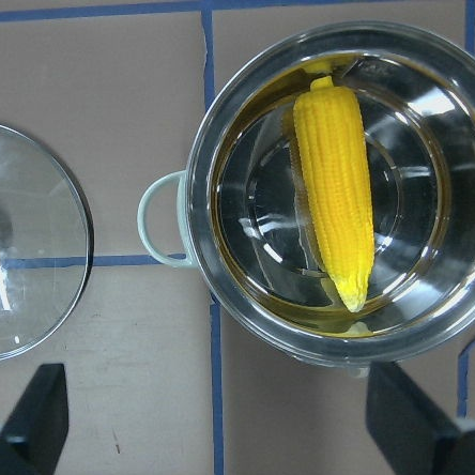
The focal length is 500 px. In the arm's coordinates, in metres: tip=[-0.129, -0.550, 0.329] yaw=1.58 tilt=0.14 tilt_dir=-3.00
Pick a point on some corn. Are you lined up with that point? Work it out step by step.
Corn: pixel (328, 128)
Going straight down, the gripper lands at: (208, 291)
Gap right in the image ~ 0.092 m
Gap up in the image ~ 0.117 m
Image right, in the arm's axes = (cos(yaw), sin(yaw)) = (cos(1.58), sin(1.58)) = (-0.009, 1.000)
Image up, in the arm's axes = (-sin(yaw), cos(yaw)) = (-1.000, -0.009)
Move = gap right * image right + gap up * image up = 0.092 * (-0.009, 1.000) + 0.117 * (-1.000, -0.009) = (-0.118, 0.091) m
New position = tip + move = (-0.129, -0.550) + (-0.118, 0.091) = (-0.247, -0.459) m
Distance to move = sqrt((-0.118)**2 + 0.091**2) = 0.149 m
Lined up (within 0.02 m)? 0.149 >= 0.02, so no
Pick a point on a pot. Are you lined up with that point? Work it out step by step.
Pot: pixel (435, 112)
Going straight down, the gripper lands at: (208, 291)
Gap right in the image ~ 0.172 m
Gap up in the image ~ 0.128 m
Image right, in the arm's axes = (cos(yaw), sin(yaw)) = (cos(1.58), sin(1.58)) = (-0.009, 1.000)
Image up, in the arm's axes = (-sin(yaw), cos(yaw)) = (-1.000, -0.009)
Move = gap right * image right + gap up * image up = 0.172 * (-0.009, 1.000) + 0.128 * (-1.000, -0.009) = (-0.130, 0.171) m
New position = tip + move = (-0.129, -0.550) + (-0.130, 0.171) = (-0.259, -0.379) m
Distance to move = sqrt((-0.130)**2 + 0.171**2) = 0.215 m
Lined up (within 0.02 m)? 0.215 >= 0.02, so no
